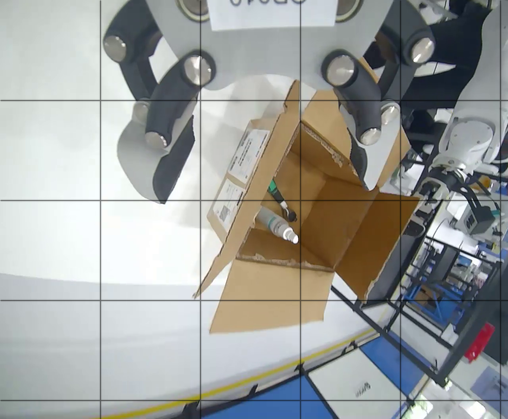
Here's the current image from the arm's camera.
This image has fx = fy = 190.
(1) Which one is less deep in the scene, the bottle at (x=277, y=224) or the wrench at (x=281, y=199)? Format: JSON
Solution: {"result": "bottle"}
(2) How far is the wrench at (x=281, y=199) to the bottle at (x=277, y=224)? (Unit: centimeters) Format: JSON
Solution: {"result_cm": 9.0}
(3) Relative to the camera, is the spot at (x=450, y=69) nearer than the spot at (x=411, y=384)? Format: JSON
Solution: {"result": true}
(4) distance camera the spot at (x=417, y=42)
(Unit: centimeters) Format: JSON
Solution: {"result_cm": 5.5}
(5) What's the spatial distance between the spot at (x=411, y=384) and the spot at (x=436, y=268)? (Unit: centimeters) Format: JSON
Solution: {"result_cm": 283.8}
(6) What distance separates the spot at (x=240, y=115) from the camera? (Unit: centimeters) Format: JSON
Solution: {"result_cm": 39.0}
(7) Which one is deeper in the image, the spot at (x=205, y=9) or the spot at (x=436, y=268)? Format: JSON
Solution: {"result": "spot at (x=436, y=268)"}
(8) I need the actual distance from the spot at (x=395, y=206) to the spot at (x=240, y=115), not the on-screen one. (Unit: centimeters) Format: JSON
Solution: {"result_cm": 37.8}
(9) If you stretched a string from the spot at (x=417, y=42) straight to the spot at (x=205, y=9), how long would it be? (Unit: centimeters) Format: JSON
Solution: {"result_cm": 6.4}
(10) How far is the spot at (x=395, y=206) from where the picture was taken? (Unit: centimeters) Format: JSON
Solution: {"result_cm": 40.1}
